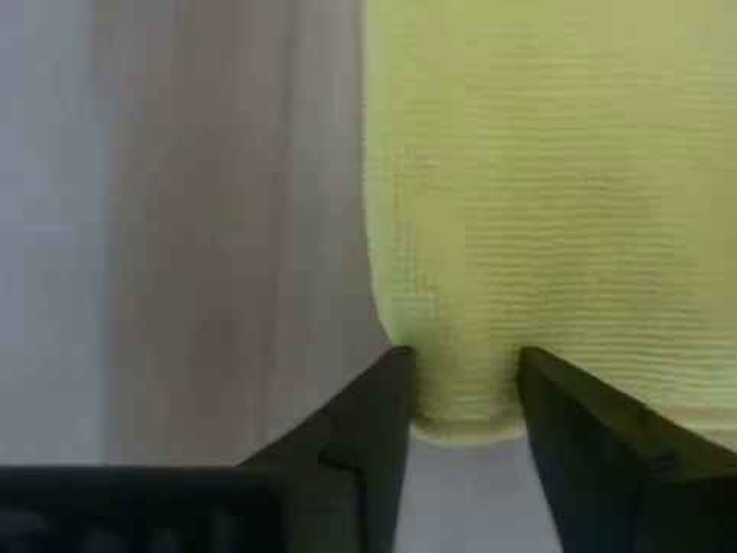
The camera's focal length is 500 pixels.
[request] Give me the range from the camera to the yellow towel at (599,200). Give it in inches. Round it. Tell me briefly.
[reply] 4 inches.
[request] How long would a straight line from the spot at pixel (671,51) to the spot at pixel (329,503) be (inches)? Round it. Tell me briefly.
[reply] Looks like 4 inches.
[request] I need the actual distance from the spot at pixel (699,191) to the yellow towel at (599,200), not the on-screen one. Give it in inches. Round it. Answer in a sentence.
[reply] That's roughly 1 inch.
